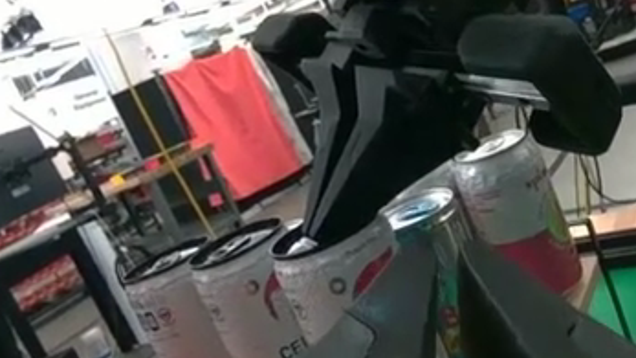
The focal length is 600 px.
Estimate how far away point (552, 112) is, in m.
0.200
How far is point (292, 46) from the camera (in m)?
0.291
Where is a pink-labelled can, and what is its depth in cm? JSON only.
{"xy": [327, 276], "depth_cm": 24.4}
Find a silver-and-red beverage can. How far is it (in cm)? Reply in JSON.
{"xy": [242, 294], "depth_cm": 29.2}
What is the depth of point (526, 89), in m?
0.197
